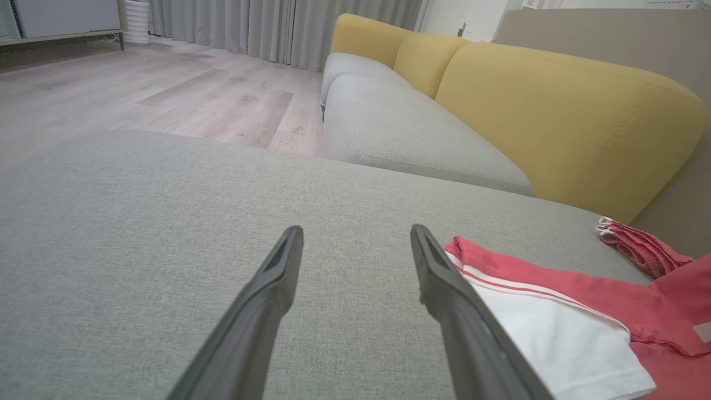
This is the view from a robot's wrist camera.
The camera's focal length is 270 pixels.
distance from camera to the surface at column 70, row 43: 2.03 meters
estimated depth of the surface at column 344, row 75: 1.48 meters
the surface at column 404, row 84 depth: 1.67 meters
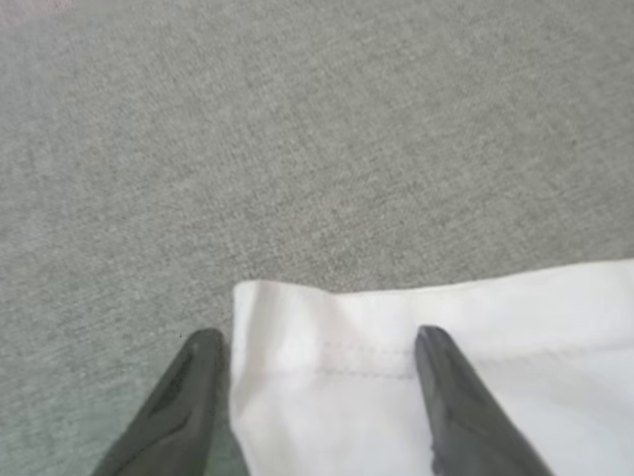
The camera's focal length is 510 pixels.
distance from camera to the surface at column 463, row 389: 0.08 meters
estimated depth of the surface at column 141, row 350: 0.11 meters
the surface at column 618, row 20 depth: 0.15 meters
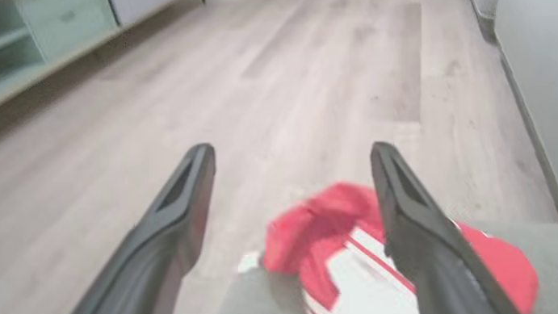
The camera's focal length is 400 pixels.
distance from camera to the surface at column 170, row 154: 1.25 meters
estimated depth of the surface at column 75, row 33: 1.75 meters
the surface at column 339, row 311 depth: 0.28 meters
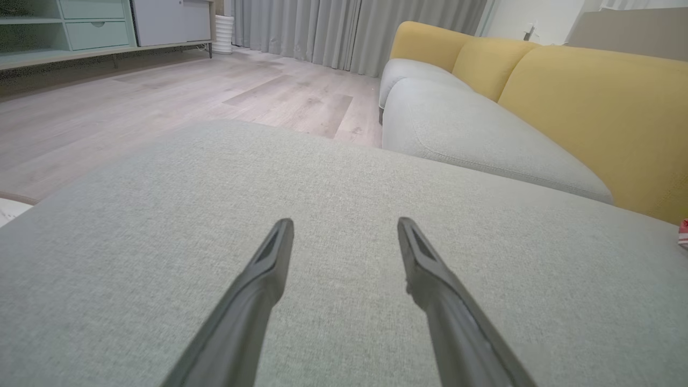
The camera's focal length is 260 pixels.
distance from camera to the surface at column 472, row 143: 0.66 meters
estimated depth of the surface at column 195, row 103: 1.50 meters
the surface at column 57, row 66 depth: 1.54 meters
